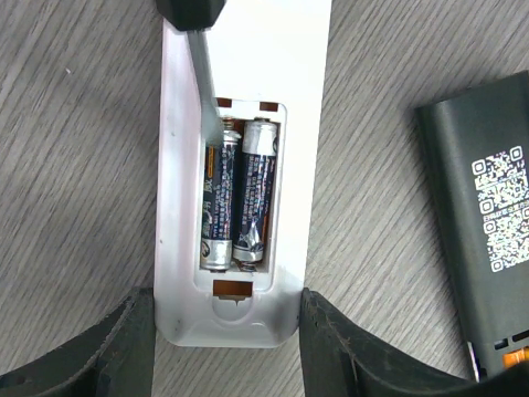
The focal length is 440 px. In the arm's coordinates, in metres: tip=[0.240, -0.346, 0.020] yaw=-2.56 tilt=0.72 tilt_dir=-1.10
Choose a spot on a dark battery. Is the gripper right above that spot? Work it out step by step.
Dark battery: pixel (261, 133)
Going straight down, the gripper lands at: (227, 293)
Offset right in the image ≈ 0.008 m
Offset up in the image ≈ 0.054 m
Image right, in the arm's axes = (cos(yaw), sin(yaw)) = (cos(-2.56), sin(-2.56)) = (-0.836, -0.549)
Image up, in the arm's axes = (-sin(yaw), cos(yaw)) = (0.549, -0.836)
Move = offset right * image right + offset up * image up = 0.008 * (-0.836, -0.549) + 0.054 * (0.549, -0.836) = (0.023, -0.050) m
Goal = tip + move = (0.240, -0.346) + (0.023, -0.050) = (0.263, -0.396) m
Length of the move = sqrt(0.023^2 + (-0.050)^2) = 0.055 m
Lined up (within 0.02 m)? 0.055 >= 0.02, so no
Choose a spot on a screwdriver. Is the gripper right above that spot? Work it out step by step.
Screwdriver: pixel (189, 2)
Going straight down, the gripper lands at: (227, 293)
Offset right in the image ≈ -0.013 m
Offset up in the image ≈ 0.072 m
Image right, in the arm's axes = (cos(yaw), sin(yaw)) = (cos(-2.56), sin(-2.56)) = (-0.836, -0.549)
Image up, in the arm's axes = (-sin(yaw), cos(yaw)) = (0.549, -0.836)
Move = offset right * image right + offset up * image up = -0.013 * (-0.836, -0.549) + 0.072 * (0.549, -0.836) = (0.050, -0.053) m
Goal = tip + move = (0.240, -0.346) + (0.050, -0.053) = (0.290, -0.399) m
Length of the move = sqrt(0.050^2 + (-0.053)^2) = 0.073 m
Lined up (within 0.02 m)? 0.073 >= 0.02, so no
